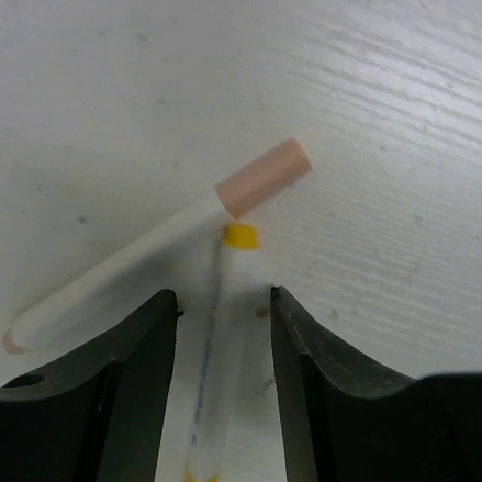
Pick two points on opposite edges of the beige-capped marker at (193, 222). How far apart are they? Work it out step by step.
Real span ≈ 13.0 cm
Endpoints: (4, 348), (303, 151)
Span in pixels = √((303 − 4)² + (348 − 151)²) = 358 px
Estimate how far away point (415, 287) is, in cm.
14.7
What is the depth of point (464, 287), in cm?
14.6
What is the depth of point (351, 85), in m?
0.14
